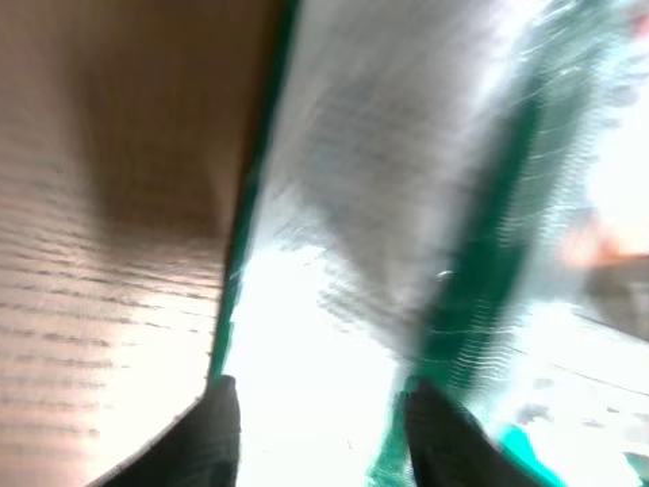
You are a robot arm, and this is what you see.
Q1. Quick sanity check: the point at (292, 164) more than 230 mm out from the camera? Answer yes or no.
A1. No.

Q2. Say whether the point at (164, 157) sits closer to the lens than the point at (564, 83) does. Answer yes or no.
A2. Yes.

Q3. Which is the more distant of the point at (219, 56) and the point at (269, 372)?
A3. The point at (269, 372).

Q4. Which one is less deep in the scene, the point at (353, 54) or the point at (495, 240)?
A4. The point at (353, 54).

